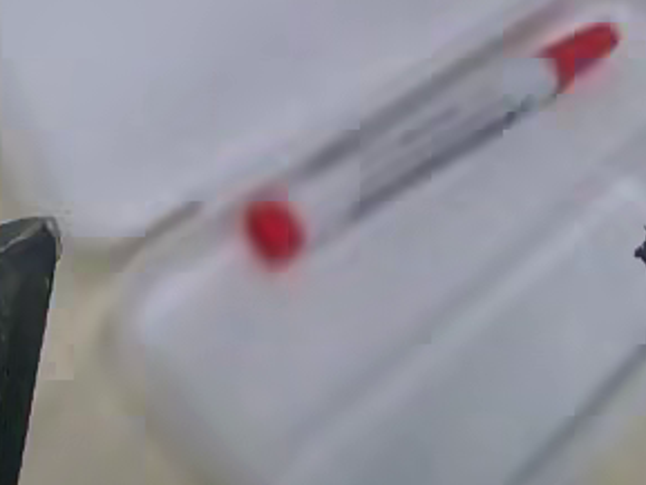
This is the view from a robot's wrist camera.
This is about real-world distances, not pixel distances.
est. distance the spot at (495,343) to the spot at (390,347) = 1 inch
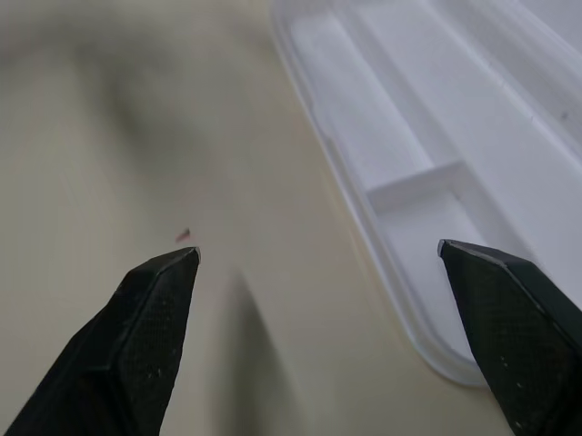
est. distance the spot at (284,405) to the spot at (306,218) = 3 inches
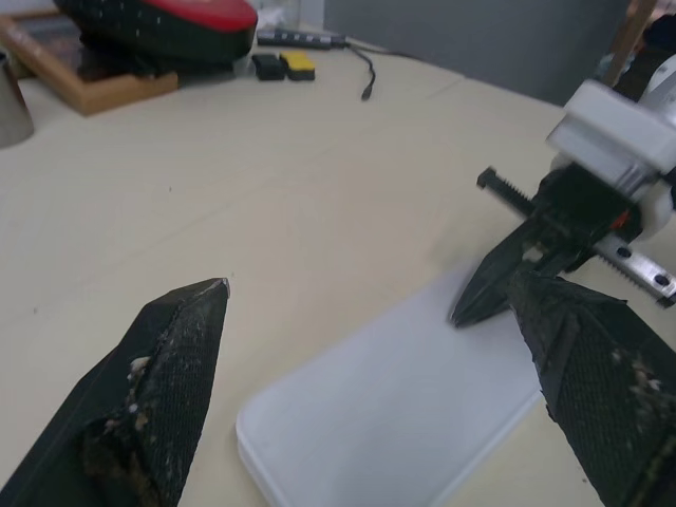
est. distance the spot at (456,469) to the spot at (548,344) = 6 inches
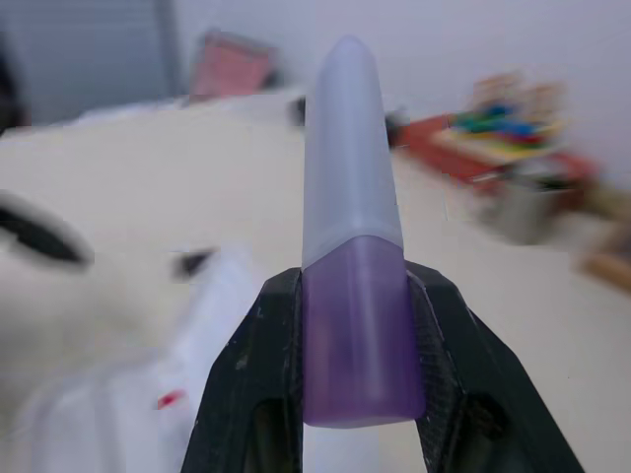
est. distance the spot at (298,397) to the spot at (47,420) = 11 inches
